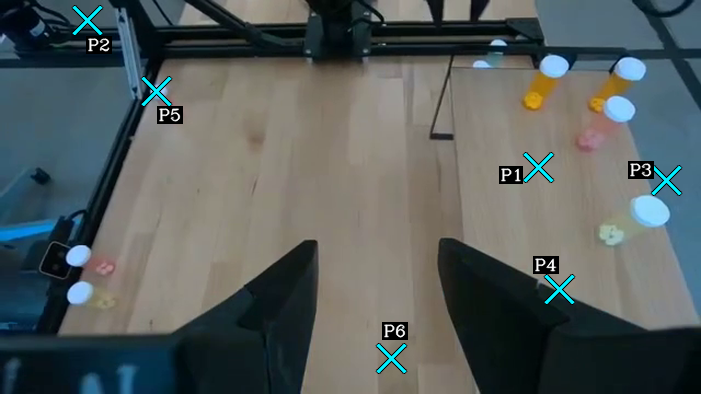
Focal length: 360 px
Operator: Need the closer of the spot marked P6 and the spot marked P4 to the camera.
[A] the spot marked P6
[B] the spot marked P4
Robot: [B]
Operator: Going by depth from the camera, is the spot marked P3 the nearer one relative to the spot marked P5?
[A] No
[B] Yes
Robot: [A]
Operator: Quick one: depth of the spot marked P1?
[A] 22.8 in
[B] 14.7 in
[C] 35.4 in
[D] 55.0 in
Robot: [B]
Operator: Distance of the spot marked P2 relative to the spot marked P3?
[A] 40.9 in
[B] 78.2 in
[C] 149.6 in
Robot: [B]
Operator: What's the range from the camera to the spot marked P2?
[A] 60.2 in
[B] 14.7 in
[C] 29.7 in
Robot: [C]
